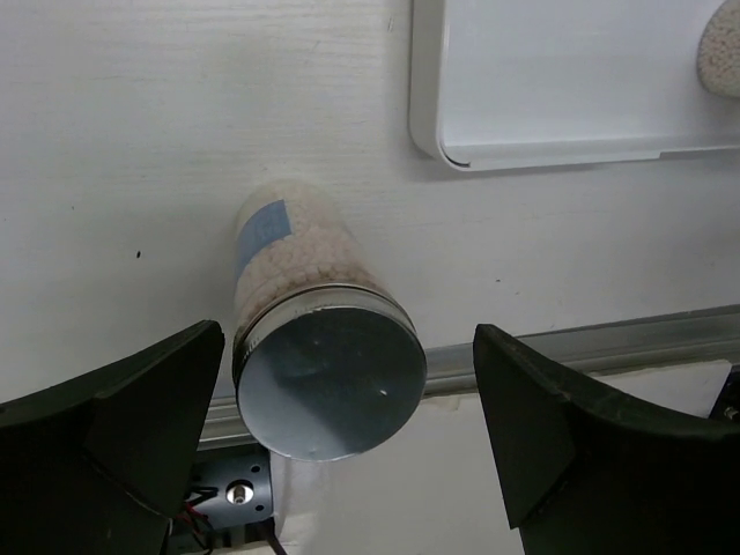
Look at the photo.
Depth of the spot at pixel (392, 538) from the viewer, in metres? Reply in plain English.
From the lens, the spot at pixel (392, 538) is about 0.397 metres away.
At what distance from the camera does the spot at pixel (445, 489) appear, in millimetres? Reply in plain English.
Relative to the camera, the spot at pixel (445, 489) sits at a depth of 385 millimetres.
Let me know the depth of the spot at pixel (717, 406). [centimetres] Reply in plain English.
The spot at pixel (717, 406) is at a depth of 42.5 centimetres.
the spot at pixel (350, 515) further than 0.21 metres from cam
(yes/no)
Yes.
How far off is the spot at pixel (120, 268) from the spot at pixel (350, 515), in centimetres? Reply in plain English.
The real-world distance between the spot at pixel (350, 515) and the spot at pixel (120, 268) is approximately 26.5 centimetres.
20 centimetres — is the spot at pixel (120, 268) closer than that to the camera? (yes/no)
No.
